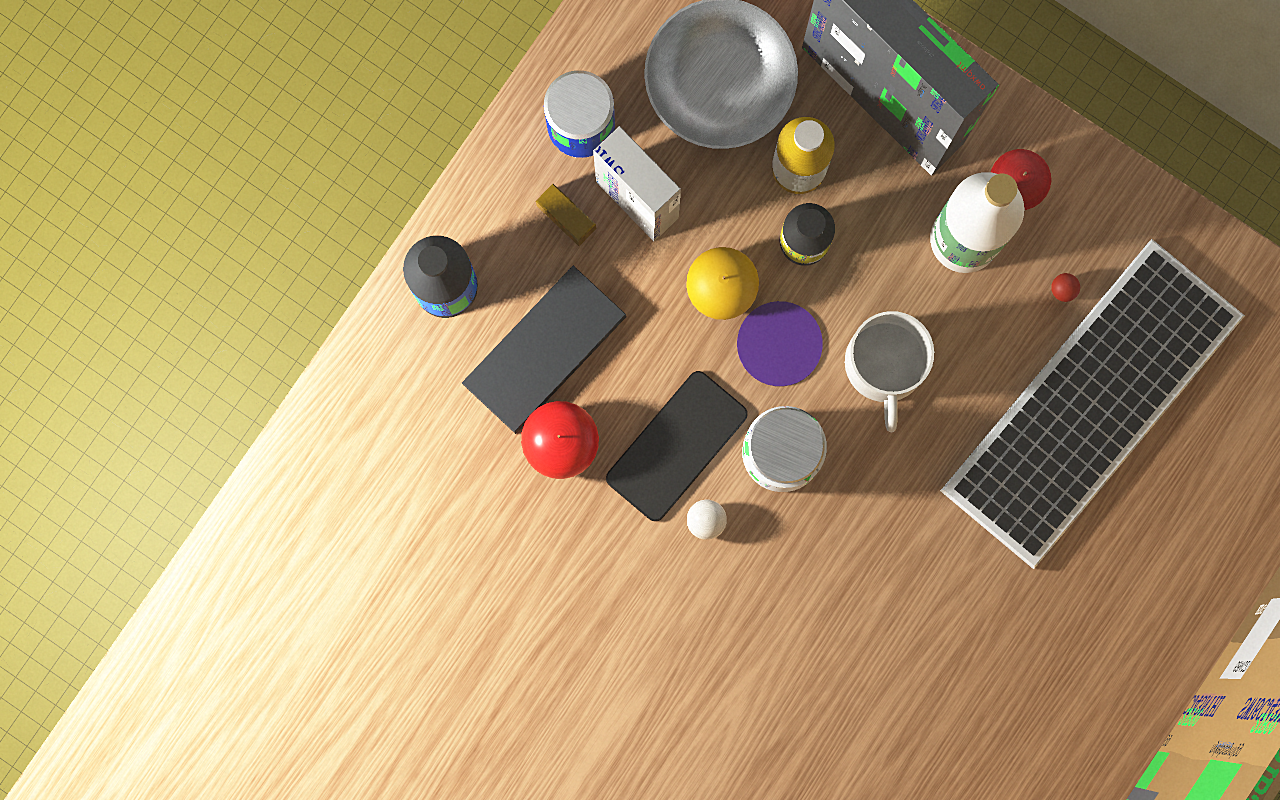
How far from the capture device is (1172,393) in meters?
2.868

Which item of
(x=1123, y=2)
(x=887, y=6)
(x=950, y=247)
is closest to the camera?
(x=887, y=6)

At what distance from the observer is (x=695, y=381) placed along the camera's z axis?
9.434 ft

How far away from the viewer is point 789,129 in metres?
2.770

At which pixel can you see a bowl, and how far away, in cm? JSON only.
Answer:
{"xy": [721, 73], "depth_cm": 291.4}

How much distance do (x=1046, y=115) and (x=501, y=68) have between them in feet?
2.972

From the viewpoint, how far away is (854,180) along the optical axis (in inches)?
114.40

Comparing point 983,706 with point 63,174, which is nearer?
point 983,706

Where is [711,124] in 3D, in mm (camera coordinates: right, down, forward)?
(78, -301, 2904)

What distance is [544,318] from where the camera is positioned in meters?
2.865

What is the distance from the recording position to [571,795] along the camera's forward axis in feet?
9.314

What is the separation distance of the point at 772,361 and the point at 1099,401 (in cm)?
35.4

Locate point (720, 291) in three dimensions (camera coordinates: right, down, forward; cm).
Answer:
(8.5, -11.5, 282.3)

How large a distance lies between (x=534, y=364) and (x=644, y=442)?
0.145m

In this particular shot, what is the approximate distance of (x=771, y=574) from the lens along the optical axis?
2.863 metres

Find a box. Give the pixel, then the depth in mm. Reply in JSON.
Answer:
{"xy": [636, 183], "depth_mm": 2725}

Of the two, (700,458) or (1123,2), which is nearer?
(700,458)

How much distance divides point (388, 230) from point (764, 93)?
0.787 meters

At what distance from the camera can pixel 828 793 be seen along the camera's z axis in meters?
2.839
